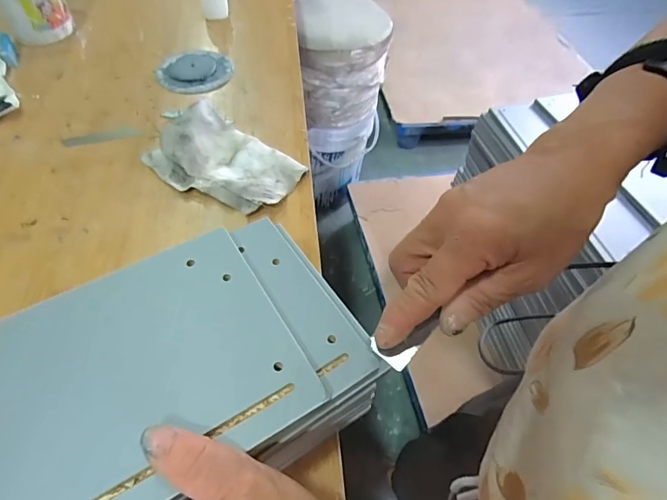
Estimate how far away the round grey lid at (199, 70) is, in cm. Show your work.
Edge pixels: (156, 72), (233, 72)
Real span ≈ 11.9 cm
Span in the image = 233 - 156 = 77 px
Focal length ≈ 420 px
Depth = focal length · real span / span in the image = 420 · 11.9 / 77 = 64.9 cm
